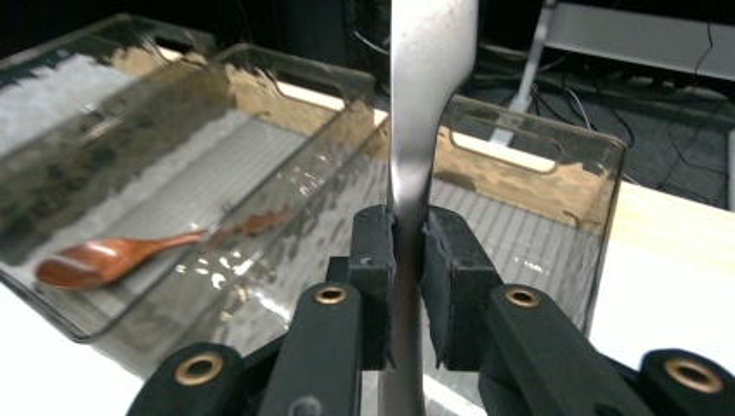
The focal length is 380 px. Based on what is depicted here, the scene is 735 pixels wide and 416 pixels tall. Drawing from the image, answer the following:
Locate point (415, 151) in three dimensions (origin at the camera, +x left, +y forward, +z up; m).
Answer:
(-0.012, 0.095, 0.014)

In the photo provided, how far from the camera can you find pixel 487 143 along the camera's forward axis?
0.297 meters

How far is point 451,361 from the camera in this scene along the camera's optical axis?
3.03 inches

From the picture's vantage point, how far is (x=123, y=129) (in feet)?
1.010

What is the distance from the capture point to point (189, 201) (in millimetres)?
327

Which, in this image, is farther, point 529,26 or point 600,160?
point 529,26

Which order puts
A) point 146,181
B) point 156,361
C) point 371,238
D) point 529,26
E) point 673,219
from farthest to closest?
point 529,26 > point 146,181 > point 673,219 > point 156,361 > point 371,238

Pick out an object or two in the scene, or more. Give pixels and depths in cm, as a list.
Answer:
- wooden spoon [104, 259]: 27.0 cm
- flat silver metal utensil [425, 78]: 9.0 cm

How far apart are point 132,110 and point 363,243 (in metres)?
0.308

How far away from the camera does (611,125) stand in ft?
4.787

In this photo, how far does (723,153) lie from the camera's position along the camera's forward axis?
1316 millimetres

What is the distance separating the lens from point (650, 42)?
4.045 feet

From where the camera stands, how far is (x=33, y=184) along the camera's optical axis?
27.4 centimetres

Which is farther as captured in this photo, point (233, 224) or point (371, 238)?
point (233, 224)

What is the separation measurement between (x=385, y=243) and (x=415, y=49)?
0.045 m

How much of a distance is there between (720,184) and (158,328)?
163.6cm

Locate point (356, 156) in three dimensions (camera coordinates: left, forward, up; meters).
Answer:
(0.007, 0.250, 0.034)

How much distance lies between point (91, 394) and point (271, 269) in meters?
0.135
